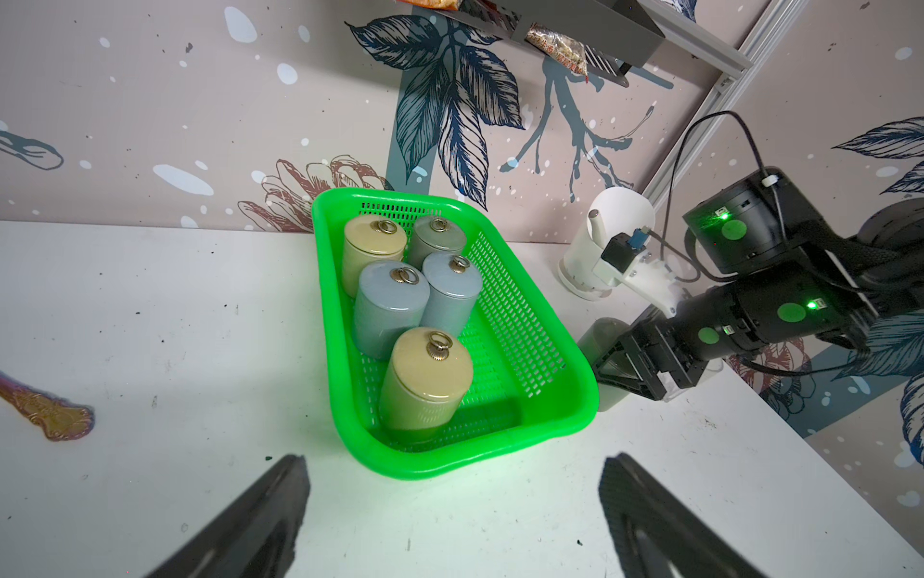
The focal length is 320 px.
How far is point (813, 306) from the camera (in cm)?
23.6
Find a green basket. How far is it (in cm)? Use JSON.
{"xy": [531, 398], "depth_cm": 39.4}
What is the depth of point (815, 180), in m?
0.572
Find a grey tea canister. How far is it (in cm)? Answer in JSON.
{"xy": [392, 295], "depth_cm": 34.5}
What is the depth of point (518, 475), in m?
0.345
